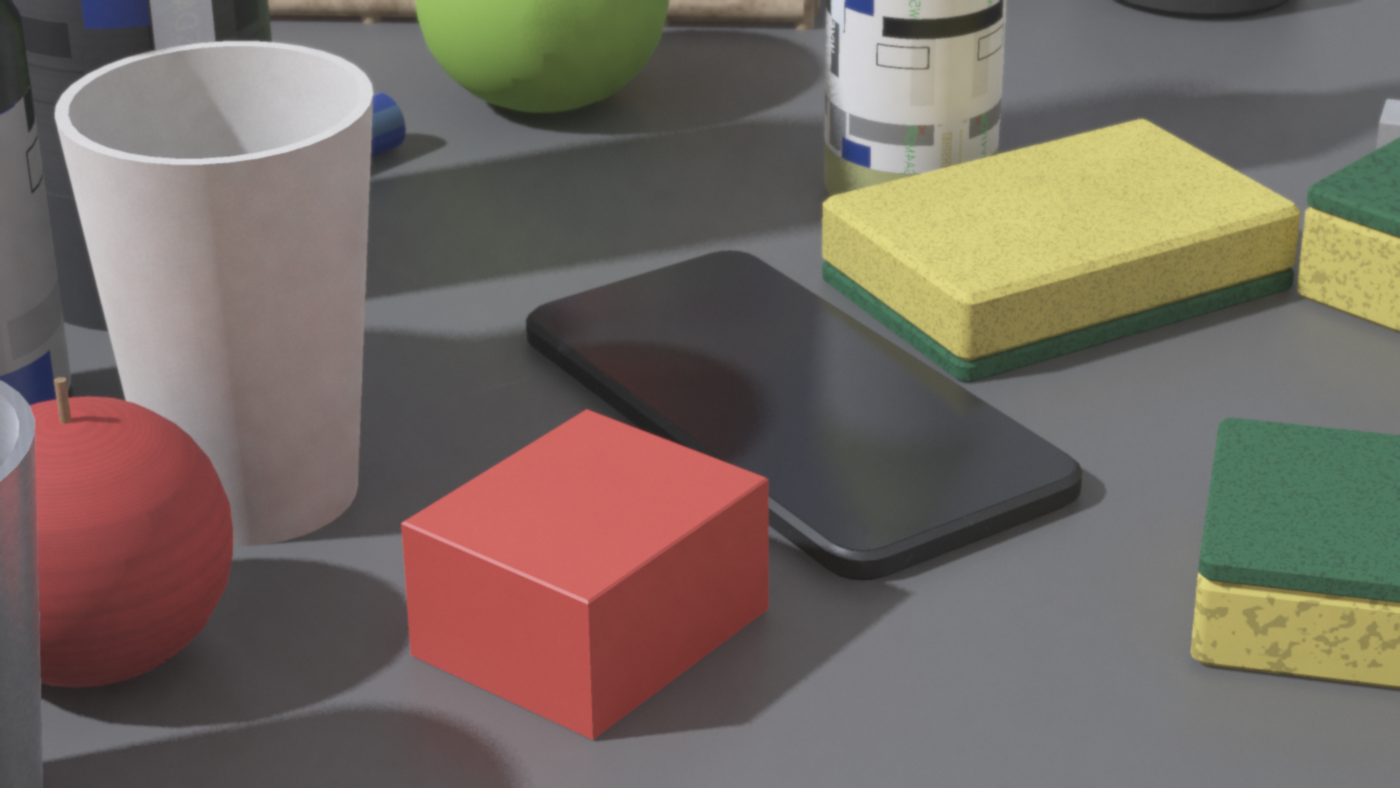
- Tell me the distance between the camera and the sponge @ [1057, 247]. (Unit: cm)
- 74.4 cm
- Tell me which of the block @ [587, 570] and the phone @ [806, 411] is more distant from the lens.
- the phone
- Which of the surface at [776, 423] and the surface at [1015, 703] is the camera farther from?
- the surface at [776, 423]
